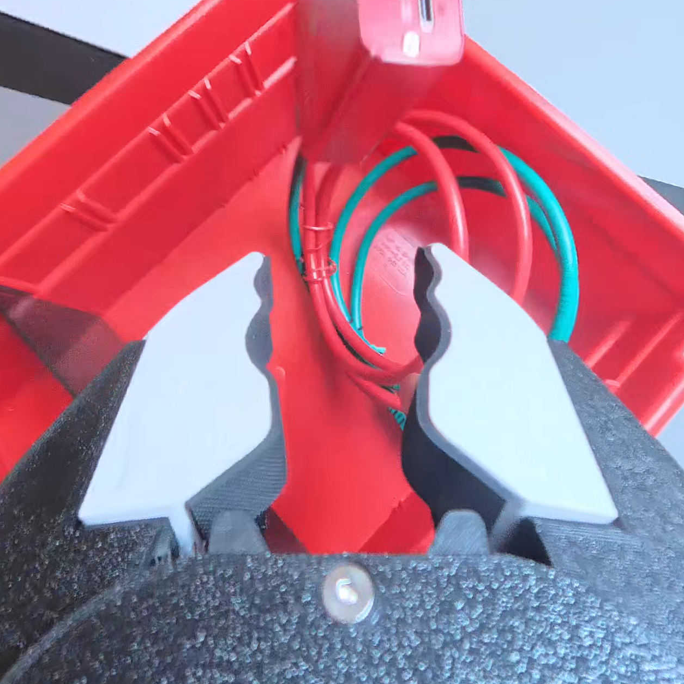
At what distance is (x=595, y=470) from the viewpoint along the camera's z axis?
0.07 meters

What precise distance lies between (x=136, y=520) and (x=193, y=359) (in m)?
0.03

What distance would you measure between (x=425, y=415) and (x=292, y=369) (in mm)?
168

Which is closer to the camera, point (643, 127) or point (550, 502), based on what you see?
point (550, 502)

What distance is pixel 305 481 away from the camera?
23.8cm

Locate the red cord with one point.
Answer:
(522, 214)

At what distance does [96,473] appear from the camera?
0.229 ft

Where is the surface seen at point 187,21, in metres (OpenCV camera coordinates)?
(-0.057, -0.120, 0.149)

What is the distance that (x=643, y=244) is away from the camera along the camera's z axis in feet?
0.49

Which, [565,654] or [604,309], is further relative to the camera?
[604,309]

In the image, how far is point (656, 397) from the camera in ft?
0.46

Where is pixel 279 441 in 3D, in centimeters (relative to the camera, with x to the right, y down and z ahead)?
(-1.0, 1.6, 7.6)

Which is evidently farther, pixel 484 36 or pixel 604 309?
pixel 484 36

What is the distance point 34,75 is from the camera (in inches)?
10.16

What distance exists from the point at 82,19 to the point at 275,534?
32.3cm

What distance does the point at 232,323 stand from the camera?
0.10 meters

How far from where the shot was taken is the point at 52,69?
0.26m

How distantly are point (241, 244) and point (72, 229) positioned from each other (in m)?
0.08

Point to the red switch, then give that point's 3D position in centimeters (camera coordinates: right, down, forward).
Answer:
(335, 16), at (-0.2, -7.8, 9.5)

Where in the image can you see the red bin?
(108, 169)
